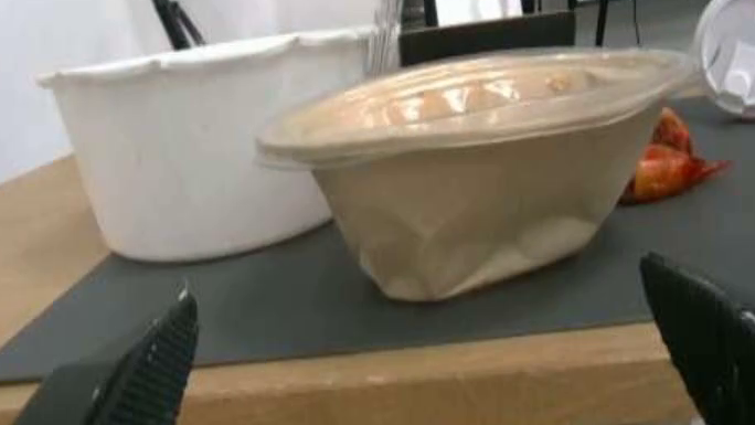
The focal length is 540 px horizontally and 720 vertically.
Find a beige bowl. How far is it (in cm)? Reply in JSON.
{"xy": [476, 171], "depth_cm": 20.1}
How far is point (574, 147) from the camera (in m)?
0.212
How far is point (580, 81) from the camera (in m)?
0.302
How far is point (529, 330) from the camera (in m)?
0.212
